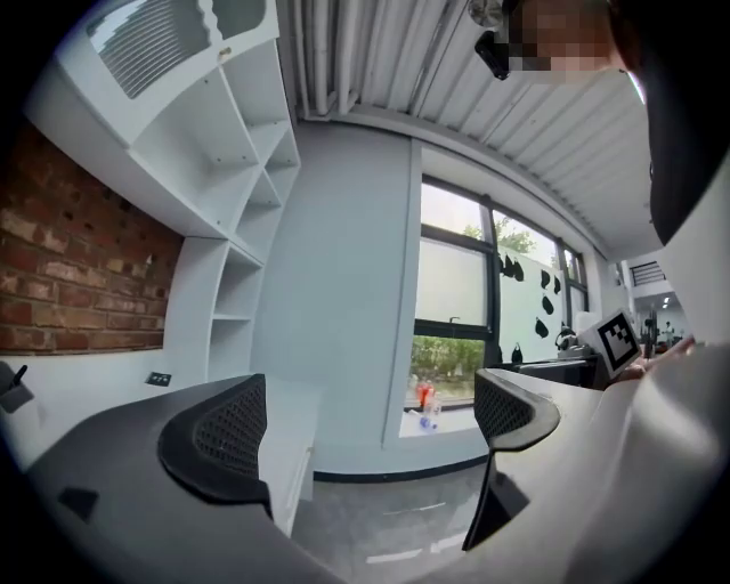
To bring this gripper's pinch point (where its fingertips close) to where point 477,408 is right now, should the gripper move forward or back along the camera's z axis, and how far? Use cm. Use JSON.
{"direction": "back", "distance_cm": 2.0}

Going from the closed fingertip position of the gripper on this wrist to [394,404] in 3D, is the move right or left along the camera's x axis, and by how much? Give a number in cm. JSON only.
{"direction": "right", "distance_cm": 12.1}

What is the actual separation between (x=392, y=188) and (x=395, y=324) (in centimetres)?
92.8

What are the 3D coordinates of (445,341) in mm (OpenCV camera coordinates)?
(612, 413, 1344)

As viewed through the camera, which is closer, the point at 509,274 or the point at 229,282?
the point at 229,282

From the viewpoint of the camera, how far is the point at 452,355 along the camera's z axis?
52.80 inches

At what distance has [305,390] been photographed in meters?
0.651

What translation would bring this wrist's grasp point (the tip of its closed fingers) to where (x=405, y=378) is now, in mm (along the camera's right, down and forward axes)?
(187, 442, 815)

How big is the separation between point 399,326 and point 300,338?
54.3 cm

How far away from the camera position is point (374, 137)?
119.1 cm

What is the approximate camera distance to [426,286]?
1350 millimetres

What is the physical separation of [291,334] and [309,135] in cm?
153.0

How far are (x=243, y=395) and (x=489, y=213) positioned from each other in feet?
7.246

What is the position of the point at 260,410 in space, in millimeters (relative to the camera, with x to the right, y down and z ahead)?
(-73, 78, 90)

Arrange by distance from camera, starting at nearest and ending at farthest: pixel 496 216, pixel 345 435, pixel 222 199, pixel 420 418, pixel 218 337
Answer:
1. pixel 222 199
2. pixel 218 337
3. pixel 345 435
4. pixel 420 418
5. pixel 496 216

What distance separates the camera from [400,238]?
1056mm

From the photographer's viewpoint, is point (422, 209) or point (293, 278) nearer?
point (293, 278)

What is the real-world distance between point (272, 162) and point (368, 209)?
2.156ft

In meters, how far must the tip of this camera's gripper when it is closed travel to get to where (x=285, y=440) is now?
0.432

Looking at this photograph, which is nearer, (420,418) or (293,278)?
(293,278)

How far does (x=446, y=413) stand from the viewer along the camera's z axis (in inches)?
45.11

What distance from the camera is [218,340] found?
2.082 ft

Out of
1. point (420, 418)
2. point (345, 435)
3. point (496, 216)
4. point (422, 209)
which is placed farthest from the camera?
point (496, 216)

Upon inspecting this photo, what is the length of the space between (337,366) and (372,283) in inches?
19.29

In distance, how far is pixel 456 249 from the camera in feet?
4.831

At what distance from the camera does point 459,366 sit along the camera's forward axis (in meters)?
1.339

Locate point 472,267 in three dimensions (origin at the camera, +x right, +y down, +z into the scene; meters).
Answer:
(0.945, -0.229, 1.477)
